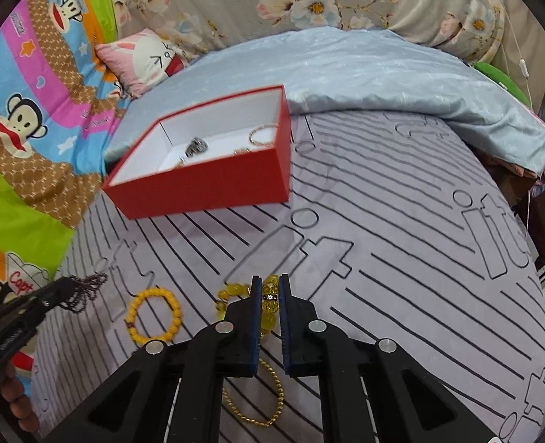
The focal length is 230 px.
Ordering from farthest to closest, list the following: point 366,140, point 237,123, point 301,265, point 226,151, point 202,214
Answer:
point 237,123 > point 226,151 > point 366,140 > point 202,214 > point 301,265

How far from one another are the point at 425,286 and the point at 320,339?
128mm

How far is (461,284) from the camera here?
13.2cm

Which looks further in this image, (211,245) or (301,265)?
(211,245)

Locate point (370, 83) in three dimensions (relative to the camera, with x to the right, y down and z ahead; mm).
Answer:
(176, -248, 324)

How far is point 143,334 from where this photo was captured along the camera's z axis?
169mm

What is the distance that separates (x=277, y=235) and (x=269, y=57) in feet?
2.169

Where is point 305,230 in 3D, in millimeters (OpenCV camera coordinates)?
(30, 8, 202)

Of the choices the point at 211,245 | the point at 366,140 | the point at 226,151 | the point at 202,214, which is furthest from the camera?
the point at 226,151

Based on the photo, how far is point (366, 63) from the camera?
41.6cm

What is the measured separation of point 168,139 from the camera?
1.223ft

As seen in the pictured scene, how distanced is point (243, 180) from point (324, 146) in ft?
0.418

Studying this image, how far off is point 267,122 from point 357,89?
16.7 cm

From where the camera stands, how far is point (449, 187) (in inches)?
7.50

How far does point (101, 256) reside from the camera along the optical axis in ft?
0.805

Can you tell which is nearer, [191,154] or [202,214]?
[202,214]

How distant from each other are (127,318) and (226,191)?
16.8cm

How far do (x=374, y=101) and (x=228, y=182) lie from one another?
27.3cm

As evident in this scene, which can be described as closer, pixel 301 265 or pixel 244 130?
pixel 301 265

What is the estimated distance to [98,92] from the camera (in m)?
0.534

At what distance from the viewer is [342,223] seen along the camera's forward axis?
0.198 m

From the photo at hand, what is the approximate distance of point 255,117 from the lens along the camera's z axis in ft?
1.100

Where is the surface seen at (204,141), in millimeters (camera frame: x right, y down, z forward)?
(-110, -129, 337)
